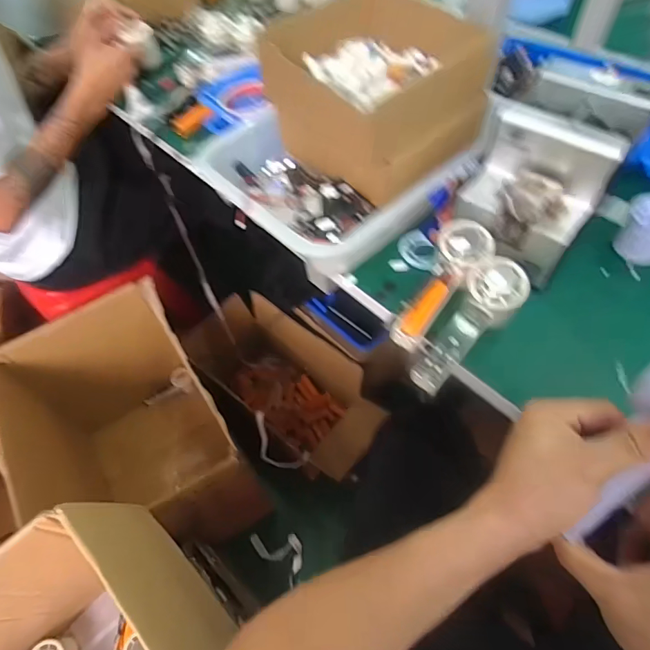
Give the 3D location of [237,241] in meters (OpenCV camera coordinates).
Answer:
(-0.222, -0.209, 1.103)

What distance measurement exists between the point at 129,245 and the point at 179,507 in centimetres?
59.6

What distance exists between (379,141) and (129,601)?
56.9 cm

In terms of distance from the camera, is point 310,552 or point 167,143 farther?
point 310,552

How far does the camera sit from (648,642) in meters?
0.265

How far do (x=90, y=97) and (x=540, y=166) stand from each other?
2.384 ft

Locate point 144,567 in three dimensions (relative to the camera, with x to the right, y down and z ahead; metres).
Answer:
(-0.228, 0.307, 0.537)

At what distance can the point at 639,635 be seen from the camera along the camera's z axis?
10.59 inches

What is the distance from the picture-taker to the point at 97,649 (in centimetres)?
70.4

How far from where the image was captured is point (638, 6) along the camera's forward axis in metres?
0.793

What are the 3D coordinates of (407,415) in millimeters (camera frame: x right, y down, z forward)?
(121, 133, 626)

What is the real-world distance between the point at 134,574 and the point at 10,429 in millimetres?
634

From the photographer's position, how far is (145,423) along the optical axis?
117.4 cm

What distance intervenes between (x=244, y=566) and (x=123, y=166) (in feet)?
3.103

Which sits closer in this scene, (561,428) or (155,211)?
(561,428)

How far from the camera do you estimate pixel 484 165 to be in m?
0.504

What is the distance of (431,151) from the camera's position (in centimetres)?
49.9

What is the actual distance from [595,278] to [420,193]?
0.769 feet

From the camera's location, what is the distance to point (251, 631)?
12.78 inches

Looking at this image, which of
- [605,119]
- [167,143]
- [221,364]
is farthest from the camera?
[221,364]

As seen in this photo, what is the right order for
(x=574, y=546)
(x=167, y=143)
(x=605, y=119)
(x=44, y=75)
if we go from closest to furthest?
1. (x=574, y=546)
2. (x=605, y=119)
3. (x=167, y=143)
4. (x=44, y=75)

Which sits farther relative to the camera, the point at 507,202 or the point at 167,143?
the point at 167,143

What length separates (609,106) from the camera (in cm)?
44.5
